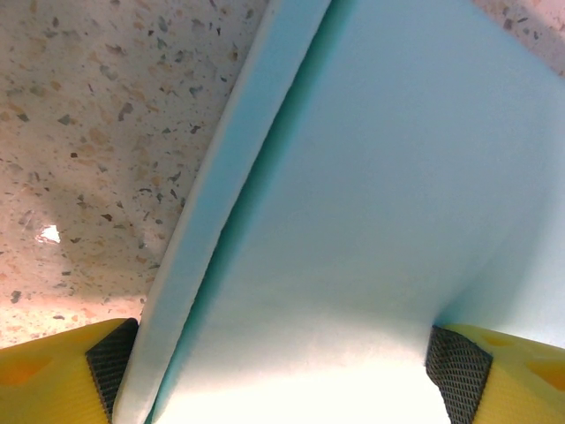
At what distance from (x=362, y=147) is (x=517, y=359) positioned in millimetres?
56

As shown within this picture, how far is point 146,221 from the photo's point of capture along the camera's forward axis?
0.097 m

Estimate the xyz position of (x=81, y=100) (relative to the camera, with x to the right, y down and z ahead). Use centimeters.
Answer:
(-4.8, -2.7, 8.2)

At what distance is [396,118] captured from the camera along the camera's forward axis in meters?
0.088

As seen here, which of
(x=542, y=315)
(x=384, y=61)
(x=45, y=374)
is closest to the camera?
(x=45, y=374)

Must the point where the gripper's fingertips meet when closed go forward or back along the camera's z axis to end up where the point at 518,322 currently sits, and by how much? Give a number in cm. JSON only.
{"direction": "forward", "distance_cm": 3.1}

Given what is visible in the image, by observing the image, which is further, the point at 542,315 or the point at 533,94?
the point at 542,315

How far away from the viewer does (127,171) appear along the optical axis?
91 millimetres

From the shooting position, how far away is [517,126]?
3.92 inches

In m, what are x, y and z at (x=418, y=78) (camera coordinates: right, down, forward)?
(0.035, -0.034, 0.087)

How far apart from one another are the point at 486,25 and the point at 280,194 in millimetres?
70

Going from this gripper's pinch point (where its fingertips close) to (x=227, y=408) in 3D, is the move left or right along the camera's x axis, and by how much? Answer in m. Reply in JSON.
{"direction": "left", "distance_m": 0.017}

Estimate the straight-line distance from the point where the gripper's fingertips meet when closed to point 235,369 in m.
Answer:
0.017

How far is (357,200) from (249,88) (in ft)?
0.131

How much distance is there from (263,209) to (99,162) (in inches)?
1.76

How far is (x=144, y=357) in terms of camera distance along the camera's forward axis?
8.4 centimetres

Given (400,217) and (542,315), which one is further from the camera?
(542,315)

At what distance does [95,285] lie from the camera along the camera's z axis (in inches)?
3.99

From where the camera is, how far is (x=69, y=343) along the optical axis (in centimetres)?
7.4

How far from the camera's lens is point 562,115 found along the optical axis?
10.4 cm

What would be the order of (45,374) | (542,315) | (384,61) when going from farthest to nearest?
(542,315) > (384,61) > (45,374)

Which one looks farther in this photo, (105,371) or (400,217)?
(400,217)

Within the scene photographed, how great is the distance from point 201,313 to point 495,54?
10.3 cm

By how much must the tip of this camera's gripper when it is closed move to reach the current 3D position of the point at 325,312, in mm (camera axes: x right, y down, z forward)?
(11, -6, 5)

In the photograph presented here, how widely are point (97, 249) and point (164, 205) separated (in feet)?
0.076

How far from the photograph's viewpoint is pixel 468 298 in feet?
0.370

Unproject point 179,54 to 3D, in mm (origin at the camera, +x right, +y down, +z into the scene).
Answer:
(-25, -38, 83)
